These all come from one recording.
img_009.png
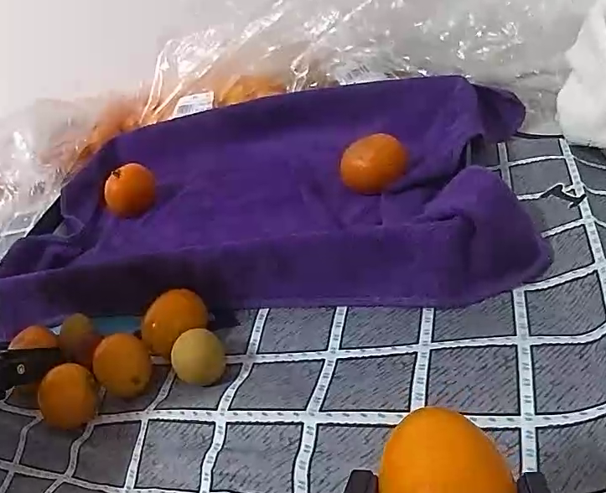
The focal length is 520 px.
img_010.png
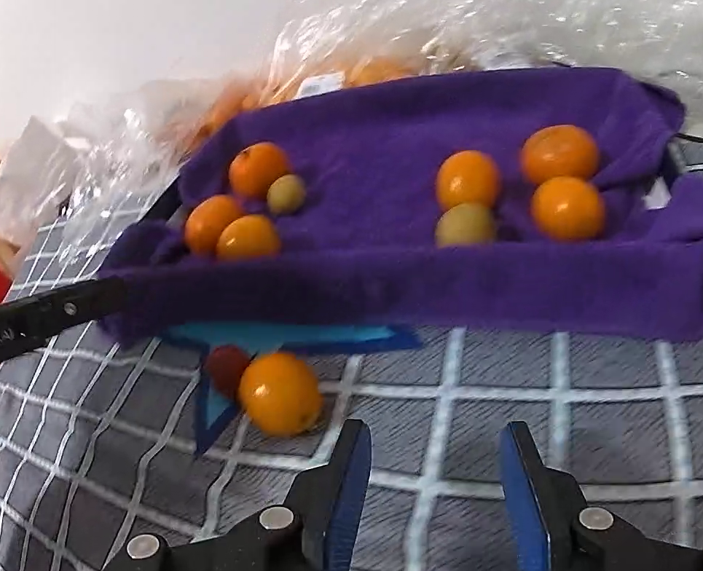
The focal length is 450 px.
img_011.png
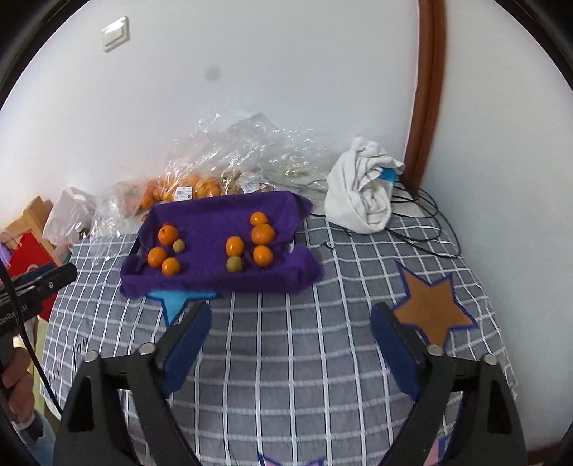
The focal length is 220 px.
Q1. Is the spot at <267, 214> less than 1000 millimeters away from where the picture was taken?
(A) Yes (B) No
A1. (A)

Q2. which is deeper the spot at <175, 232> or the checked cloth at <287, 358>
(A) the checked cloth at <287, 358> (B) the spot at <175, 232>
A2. (B)

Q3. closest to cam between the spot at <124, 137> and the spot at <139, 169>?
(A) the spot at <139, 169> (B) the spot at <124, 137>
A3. (B)

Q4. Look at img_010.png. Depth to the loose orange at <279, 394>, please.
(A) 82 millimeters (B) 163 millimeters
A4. (B)

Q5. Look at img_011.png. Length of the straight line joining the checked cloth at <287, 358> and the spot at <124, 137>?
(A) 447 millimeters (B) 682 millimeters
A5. (B)

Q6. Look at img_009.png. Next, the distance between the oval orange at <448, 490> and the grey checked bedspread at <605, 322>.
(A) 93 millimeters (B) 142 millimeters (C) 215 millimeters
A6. (B)

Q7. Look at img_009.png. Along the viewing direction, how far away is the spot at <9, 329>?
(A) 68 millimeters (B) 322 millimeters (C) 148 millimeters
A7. (B)

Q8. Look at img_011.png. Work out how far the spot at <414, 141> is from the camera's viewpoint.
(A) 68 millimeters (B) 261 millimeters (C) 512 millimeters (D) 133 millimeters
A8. (C)

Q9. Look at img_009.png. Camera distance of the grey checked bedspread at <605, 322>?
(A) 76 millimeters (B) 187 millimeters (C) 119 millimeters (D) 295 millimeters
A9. (B)

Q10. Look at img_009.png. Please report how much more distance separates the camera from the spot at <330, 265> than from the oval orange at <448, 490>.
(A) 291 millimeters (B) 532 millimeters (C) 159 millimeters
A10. (C)

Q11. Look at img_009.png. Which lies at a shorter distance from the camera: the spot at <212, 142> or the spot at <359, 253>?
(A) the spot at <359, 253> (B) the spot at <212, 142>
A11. (A)

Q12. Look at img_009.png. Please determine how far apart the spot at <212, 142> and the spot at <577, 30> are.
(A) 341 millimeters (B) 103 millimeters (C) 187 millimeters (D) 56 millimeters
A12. (A)

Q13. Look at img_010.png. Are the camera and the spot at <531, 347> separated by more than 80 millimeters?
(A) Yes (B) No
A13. (A)

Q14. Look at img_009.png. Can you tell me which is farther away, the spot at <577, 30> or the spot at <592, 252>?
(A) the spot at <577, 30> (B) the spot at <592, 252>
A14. (A)

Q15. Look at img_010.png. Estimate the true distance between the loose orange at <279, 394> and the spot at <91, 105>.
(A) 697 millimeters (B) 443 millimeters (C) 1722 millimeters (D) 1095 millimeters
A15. (A)

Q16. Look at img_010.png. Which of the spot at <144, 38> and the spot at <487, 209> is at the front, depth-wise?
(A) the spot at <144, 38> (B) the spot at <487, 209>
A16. (B)

